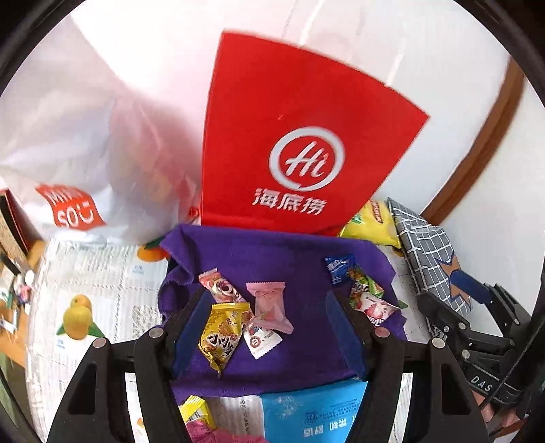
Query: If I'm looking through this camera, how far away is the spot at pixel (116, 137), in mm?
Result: Roughly 135mm.
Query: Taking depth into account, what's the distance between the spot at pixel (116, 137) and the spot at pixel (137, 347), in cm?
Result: That's roughly 17.4cm.
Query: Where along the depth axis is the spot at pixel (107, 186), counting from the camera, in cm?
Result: 15.0cm or so.
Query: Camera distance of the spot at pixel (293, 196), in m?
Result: Around 0.256m.
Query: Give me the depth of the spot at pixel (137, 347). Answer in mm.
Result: The depth is 59mm.
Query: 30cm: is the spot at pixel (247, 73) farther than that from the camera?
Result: no
